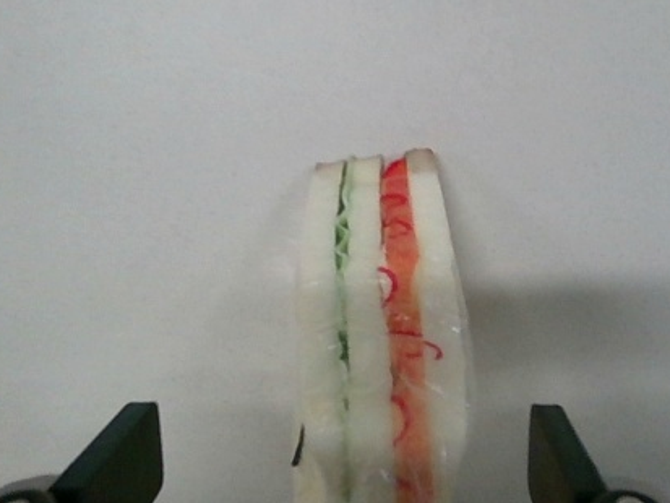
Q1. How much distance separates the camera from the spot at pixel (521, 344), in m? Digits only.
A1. 0.249

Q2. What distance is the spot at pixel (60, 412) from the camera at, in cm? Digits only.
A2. 27.0

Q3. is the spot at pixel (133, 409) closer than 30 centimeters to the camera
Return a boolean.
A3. true

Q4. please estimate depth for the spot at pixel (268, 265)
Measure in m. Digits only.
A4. 0.255

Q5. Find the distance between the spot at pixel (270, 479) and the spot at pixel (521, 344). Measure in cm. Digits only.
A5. 11.6

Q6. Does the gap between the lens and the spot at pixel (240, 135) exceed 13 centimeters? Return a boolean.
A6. true

